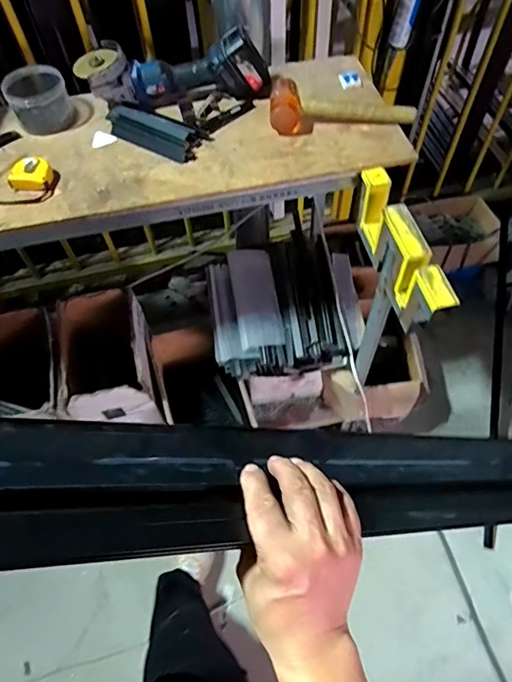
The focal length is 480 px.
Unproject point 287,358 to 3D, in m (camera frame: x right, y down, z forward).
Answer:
(0.080, 0.045, 1.189)

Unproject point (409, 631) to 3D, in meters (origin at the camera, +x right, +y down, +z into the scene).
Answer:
(0.432, 0.816, 1.284)

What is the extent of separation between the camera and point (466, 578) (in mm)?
1380

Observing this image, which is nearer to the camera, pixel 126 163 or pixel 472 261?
pixel 126 163

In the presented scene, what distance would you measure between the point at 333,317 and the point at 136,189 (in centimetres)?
58.0

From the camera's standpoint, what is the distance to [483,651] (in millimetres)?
1224

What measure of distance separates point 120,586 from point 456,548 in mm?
1015

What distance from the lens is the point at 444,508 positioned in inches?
17.85

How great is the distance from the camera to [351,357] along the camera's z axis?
122.4 cm

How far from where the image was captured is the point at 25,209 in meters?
0.899

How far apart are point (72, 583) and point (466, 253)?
1710 millimetres

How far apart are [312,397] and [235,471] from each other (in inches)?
42.57

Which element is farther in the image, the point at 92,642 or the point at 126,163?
the point at 92,642

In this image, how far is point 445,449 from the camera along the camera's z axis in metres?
0.537

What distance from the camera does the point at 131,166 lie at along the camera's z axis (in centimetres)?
93.3

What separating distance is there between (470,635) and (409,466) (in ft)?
3.643

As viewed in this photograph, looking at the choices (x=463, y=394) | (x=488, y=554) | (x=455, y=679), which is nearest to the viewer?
(x=455, y=679)

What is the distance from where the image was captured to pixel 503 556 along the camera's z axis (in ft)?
4.445

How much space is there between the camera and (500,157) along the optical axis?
2136mm

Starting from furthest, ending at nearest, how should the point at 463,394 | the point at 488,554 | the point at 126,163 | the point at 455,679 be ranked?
the point at 463,394 > the point at 488,554 > the point at 455,679 > the point at 126,163

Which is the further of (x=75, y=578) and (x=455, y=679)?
(x=75, y=578)

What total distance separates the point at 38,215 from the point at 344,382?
816 millimetres

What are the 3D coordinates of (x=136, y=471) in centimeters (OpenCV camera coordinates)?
(-9.1, 10.0, 36.0)
